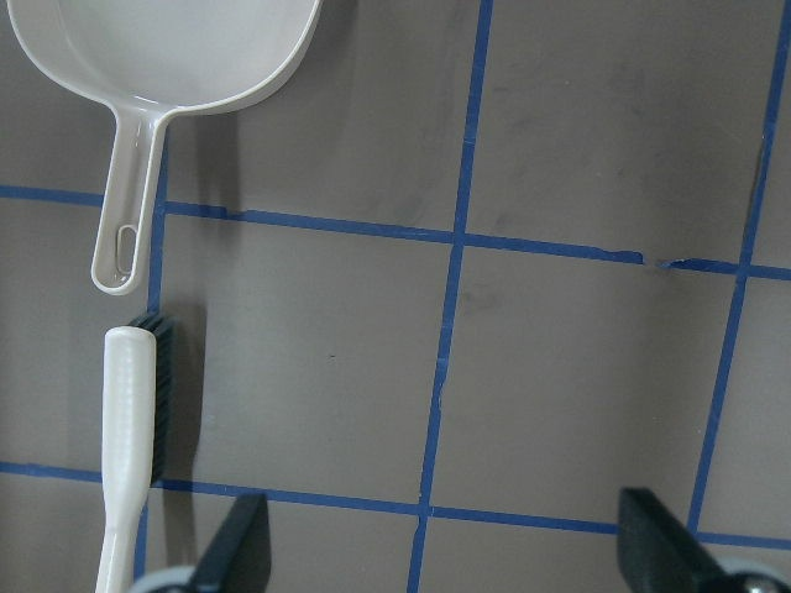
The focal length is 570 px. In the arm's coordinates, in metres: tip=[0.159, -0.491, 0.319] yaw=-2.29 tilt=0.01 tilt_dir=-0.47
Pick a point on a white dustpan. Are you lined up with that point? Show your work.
White dustpan: pixel (160, 51)
Spot straight below the gripper: (415, 335)
Offset right in the image ≈ -0.198 m
Offset up in the image ≈ 0.229 m
Image right, in the arm's axes = (cos(yaw), sin(yaw)) = (cos(-2.29), sin(-2.29)) = (-0.659, -0.752)
Image up, in the arm's axes = (-sin(yaw), cos(yaw)) = (0.752, -0.659)
Move = offset right × image right + offset up × image up = -0.198 × (-0.659, -0.752) + 0.229 × (0.752, -0.659) = (0.303, -0.002) m
New position = tip + move = (0.159, -0.491) + (0.303, -0.002) = (0.462, -0.493) m
Length of the move = √(0.303² + (-0.002)²) = 0.303 m
Lined up (within 0.02 m)? 0.303 ≥ 0.02, so no
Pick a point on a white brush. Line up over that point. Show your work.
White brush: pixel (131, 433)
Spot straight below the gripper: (415, 335)
Offset right in the image ≈ -0.217 m
Offset up in the image ≈ -0.065 m
Image right, in the arm's axes = (cos(yaw), sin(yaw)) = (cos(-2.29), sin(-2.29)) = (-0.659, -0.752)
Image up, in the arm's axes = (-sin(yaw), cos(yaw)) = (0.752, -0.659)
Move = offset right × image right + offset up × image up = -0.217 × (-0.659, -0.752) + (-0.065) × (0.752, -0.659) = (0.094, 0.206) m
New position = tip + move = (0.159, -0.491) + (0.094, 0.206) = (0.253, -0.285) m
Length of the move = √(0.094² + 0.206²) = 0.226 m
Lined up already (within 0.02 m)? 0.226 ≥ 0.02, so no
